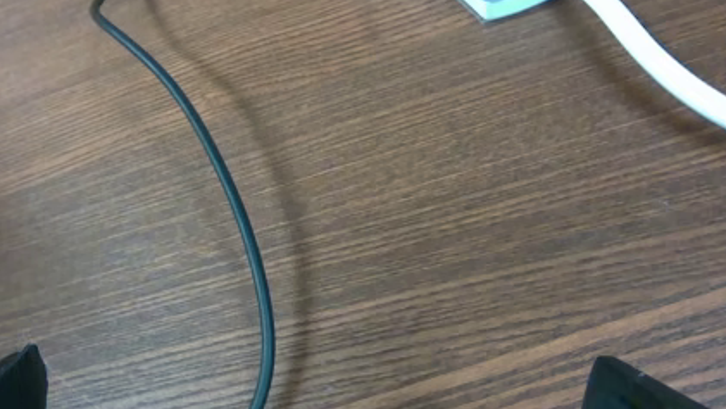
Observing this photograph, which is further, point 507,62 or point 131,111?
point 131,111

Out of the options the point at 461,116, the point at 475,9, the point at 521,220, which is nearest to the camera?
the point at 521,220

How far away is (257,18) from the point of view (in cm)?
24.3

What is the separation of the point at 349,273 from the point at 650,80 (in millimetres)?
117

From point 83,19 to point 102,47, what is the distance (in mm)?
30

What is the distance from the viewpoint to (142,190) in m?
0.21

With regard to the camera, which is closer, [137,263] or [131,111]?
[137,263]

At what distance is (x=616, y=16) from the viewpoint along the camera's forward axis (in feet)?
0.61

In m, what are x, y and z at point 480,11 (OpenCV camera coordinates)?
(0.044, -0.074, 0.214)

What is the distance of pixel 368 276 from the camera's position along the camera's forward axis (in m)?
0.17

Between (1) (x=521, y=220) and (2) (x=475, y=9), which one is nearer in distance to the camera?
(1) (x=521, y=220)

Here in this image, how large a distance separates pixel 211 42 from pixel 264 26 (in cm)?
2.5

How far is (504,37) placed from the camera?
21.0cm

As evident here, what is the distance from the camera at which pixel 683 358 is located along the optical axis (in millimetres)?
149

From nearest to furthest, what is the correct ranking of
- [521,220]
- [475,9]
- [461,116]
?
1. [521,220]
2. [461,116]
3. [475,9]

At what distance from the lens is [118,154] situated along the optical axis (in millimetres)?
219

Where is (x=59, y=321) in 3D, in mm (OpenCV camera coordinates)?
(-105, 41, 187)

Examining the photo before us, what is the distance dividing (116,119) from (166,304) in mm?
93

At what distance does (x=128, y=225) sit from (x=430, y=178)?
0.364 feet

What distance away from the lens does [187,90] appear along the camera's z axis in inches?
9.05

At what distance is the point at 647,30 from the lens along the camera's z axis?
0.20m

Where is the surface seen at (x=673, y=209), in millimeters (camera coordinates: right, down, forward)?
(88, 1, 167)

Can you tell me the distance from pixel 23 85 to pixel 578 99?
245mm
